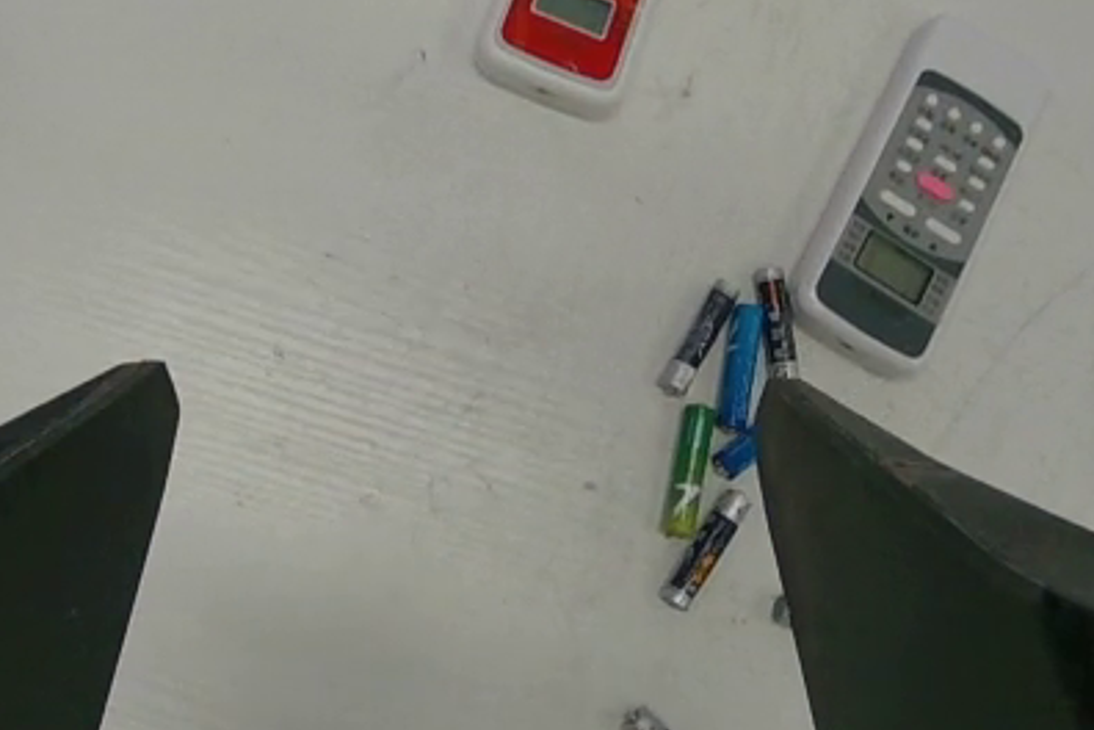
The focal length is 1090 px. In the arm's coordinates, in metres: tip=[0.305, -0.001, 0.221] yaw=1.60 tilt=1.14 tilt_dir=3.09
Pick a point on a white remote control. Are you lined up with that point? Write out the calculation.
White remote control: pixel (899, 233)
Spot straight below the gripper: (372, 482)
Offset right in the picture ~ 0.178 m
Offset up in the picture ~ 0.088 m
Picture right, in the arm's axes = (cos(yaw), sin(yaw)) = (cos(1.60), sin(1.60)) = (-0.029, 1.000)
Picture up, in the arm's axes = (-sin(yaw), cos(yaw)) = (-1.000, -0.029)
Move = offset right * picture right + offset up * picture up = 0.178 * (-0.029, 1.000) + 0.088 * (-1.000, -0.029) = (-0.093, 0.175) m
Target = tip + move = (0.305, -0.001) + (-0.093, 0.175) = (0.212, 0.174) m
Distance to move = sqrt((-0.093)**2 + 0.175**2) = 0.198 m
Lined up (within 0.02 m)? 0.198 >= 0.02, so no
